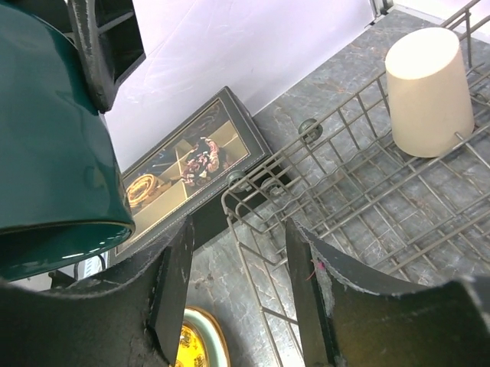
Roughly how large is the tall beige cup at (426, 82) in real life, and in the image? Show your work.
Real size ≈ 14.3 cm
Edges: (420, 29), (436, 156)
Size in pixels = sqrt((436 - 420)^2 + (156 - 29)^2) = 128 px
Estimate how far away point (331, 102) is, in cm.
52.2
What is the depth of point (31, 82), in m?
0.09
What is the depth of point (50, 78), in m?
0.10
